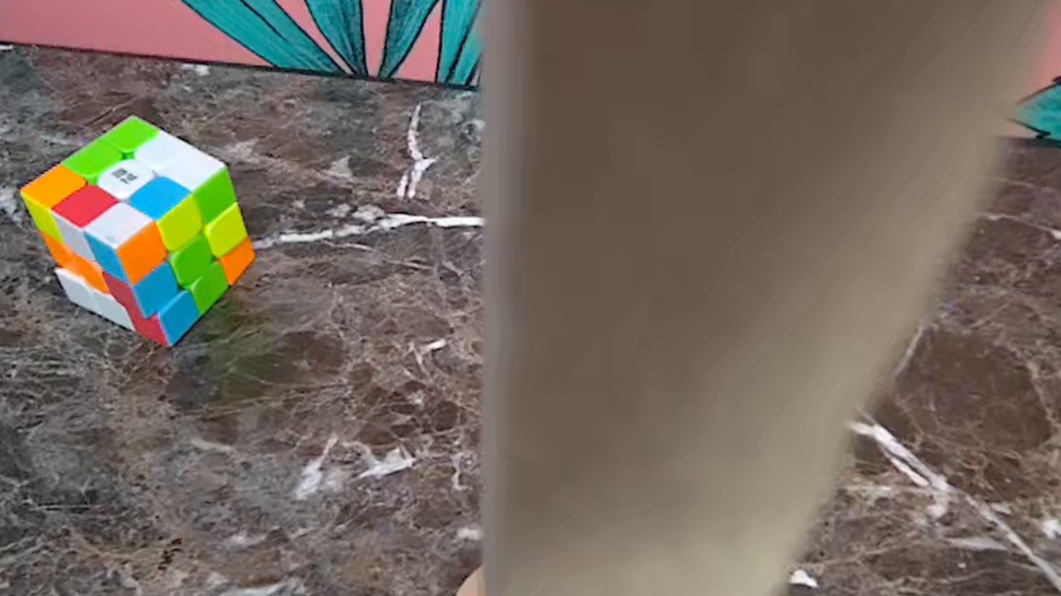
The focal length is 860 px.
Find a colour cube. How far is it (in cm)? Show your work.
Position in the image: (132, 208)
Edges: (62, 289), (230, 177)
Size in pixels = sqrt((230 - 62)^2 + (289 - 177)^2) = 202 px
Real size: about 8.3 cm
Depth = focal length * real size / size in pixels = 860 * 8.3 / 202 = 35.3 cm
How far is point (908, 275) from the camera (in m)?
0.042
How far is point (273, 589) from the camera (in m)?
0.289
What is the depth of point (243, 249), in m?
0.372
